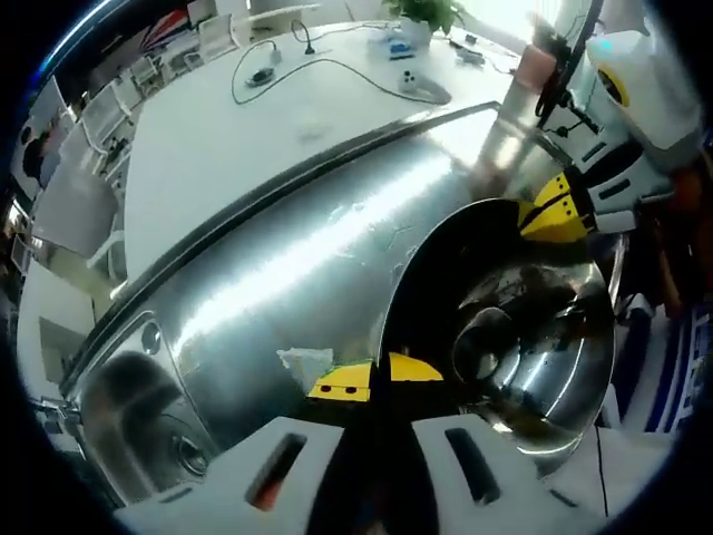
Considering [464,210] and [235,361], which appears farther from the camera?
[235,361]

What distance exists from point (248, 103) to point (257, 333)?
51.2cm

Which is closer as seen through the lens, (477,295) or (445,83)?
(477,295)

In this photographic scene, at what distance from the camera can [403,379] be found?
0.269 ft

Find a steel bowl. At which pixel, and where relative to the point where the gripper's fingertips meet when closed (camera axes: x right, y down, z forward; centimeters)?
(524,334), offset (14.1, 1.9, 3.7)

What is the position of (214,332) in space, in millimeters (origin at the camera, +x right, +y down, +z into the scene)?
(-141, 73, 181)

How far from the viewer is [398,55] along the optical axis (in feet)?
1.773

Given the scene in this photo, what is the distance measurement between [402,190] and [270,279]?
16.6 centimetres

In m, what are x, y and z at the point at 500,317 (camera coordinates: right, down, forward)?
(0.117, 0.053, 0.172)

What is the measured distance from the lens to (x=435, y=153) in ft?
0.922

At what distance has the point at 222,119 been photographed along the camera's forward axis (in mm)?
391

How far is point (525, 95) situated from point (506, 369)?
39.2 cm

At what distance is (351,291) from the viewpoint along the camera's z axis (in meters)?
0.203

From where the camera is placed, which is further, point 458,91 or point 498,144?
point 458,91

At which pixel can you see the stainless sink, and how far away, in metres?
(334, 245), 0.220 metres

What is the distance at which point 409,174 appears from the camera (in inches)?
10.27

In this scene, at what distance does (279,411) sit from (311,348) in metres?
0.067

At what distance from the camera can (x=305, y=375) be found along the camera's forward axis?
6.81 inches

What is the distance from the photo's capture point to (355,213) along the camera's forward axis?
23.5 centimetres
